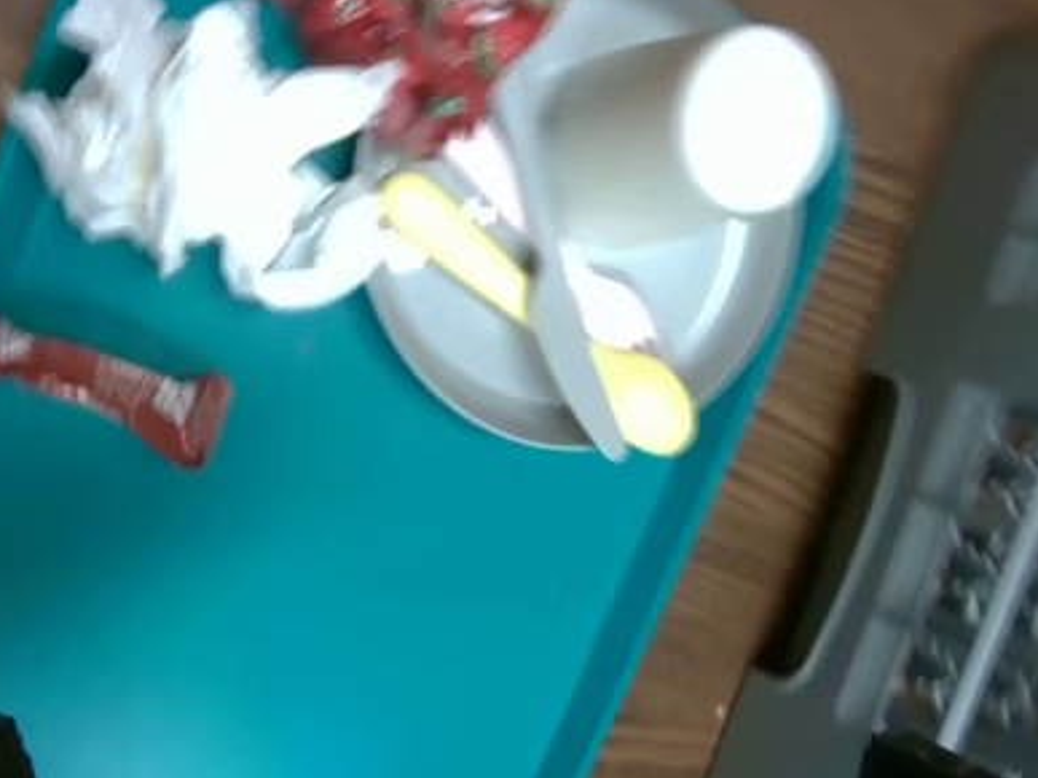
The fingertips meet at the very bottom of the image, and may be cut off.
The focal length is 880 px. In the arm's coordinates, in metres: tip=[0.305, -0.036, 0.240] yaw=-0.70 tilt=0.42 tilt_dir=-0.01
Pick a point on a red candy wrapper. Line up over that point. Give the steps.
Red candy wrapper: pixel (170, 411)
Where the gripper would land: (225, 419)
Gap right in the picture: about -0.020 m
Gap up in the picture: about 0.007 m
Picture right, in the arm's axes = (cos(yaw), sin(yaw)) = (cos(-0.70), sin(-0.70)) = (0.765, -0.644)
Picture up, in the arm's axes = (-sin(yaw), cos(yaw)) = (0.644, 0.765)
Move = gap right * picture right + gap up * picture up = -0.020 * (0.765, -0.644) + 0.007 * (0.644, 0.765) = (-0.011, 0.018) m
New position = tip + move = (0.305, -0.036) + (-0.011, 0.018) = (0.294, -0.018) m
Distance to move = sqrt((-0.011)^2 + 0.018^2) = 0.021 m
Already lined up (within 0.02 m)? 0.021 >= 0.02, so no
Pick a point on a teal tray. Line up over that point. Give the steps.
Teal tray: pixel (301, 639)
Where the gripper would land: (225, 419)
Gap right in the picture: about 0.027 m
Gap up in the picture: about -0.090 m
Picture right, in the arm's axes = (cos(yaw), sin(yaw)) = (cos(-0.70), sin(-0.70)) = (0.765, -0.644)
Picture up, in the arm's axes = (-sin(yaw), cos(yaw)) = (0.644, 0.765)
Move = gap right * picture right + gap up * picture up = 0.027 * (0.765, -0.644) + (-0.090) * (0.644, 0.765) = (-0.037, -0.086) m
New position = tip + move = (0.305, -0.036) + (-0.037, -0.086) = (0.268, -0.122) m
Distance to move = sqrt((-0.037)^2 + (-0.086)^2) = 0.094 m
Already lined up (within 0.02 m)? 0.094 >= 0.02, so no
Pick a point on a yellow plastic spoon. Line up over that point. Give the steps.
Yellow plastic spoon: pixel (422, 210)
Where the gripper would land: (225, 419)
Gap right in the picture: about 0.070 m
Gap up in the picture: about 0.077 m
Picture right, in the arm's axes = (cos(yaw), sin(yaw)) = (cos(-0.70), sin(-0.70)) = (0.765, -0.644)
Picture up, in the arm's axes = (-sin(yaw), cos(yaw)) = (0.644, 0.765)
Move = gap right * picture right + gap up * picture up = 0.070 * (0.765, -0.644) + 0.077 * (0.644, 0.765) = (0.103, 0.014) m
New position = tip + move = (0.305, -0.036) + (0.103, 0.014) = (0.408, -0.022) m
Distance to move = sqrt(0.103^2 + 0.014^2) = 0.104 m
Already lined up (within 0.02 m)? 0.104 >= 0.02, so no
